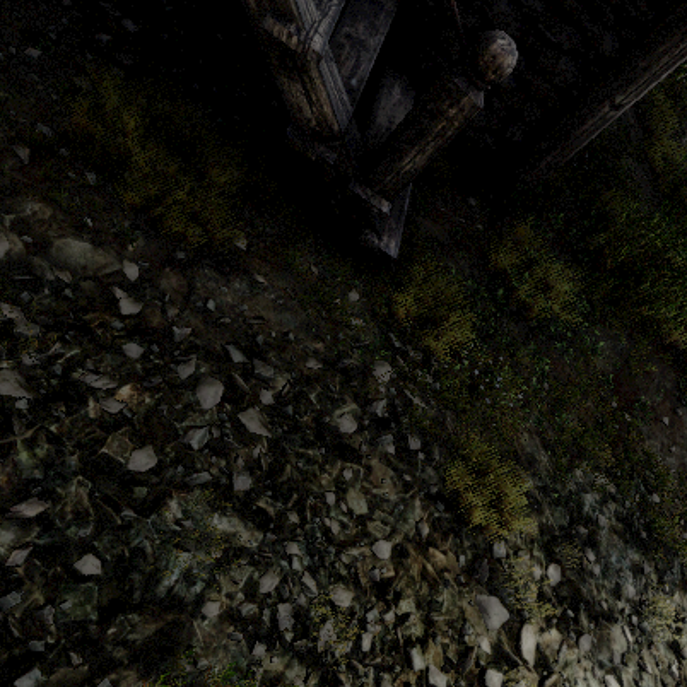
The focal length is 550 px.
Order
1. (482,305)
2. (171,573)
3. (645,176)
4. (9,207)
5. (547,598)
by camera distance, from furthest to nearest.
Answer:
1. (645,176)
2. (482,305)
3. (547,598)
4. (9,207)
5. (171,573)

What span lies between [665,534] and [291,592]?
170 inches

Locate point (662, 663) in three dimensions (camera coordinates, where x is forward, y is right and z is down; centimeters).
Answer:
(462, 289, 290)

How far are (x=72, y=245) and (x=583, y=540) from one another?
470 centimetres

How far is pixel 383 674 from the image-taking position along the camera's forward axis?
316 centimetres

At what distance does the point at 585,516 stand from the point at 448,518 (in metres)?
1.77

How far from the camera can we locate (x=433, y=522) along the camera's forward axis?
3.92m

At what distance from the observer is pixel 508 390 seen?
16.8 feet

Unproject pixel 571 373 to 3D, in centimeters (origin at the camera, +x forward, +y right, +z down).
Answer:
(561, 238, 33)

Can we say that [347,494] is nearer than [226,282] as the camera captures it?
Yes

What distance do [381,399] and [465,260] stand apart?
2108mm

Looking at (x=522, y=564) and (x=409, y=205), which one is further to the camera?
(x=409, y=205)

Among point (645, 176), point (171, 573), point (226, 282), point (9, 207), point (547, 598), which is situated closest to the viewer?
point (171, 573)

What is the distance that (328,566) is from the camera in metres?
3.29

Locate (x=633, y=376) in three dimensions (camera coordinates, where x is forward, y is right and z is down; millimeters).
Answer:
(6049, 3272, 391)

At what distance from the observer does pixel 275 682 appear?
8.95ft

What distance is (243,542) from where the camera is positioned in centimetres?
307

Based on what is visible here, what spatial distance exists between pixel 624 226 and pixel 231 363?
5352 millimetres

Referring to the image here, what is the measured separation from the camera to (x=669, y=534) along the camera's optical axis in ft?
17.1

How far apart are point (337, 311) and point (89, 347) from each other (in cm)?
172

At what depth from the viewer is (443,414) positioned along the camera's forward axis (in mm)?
4510

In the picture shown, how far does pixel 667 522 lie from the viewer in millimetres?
5233

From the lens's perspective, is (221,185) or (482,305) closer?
(221,185)
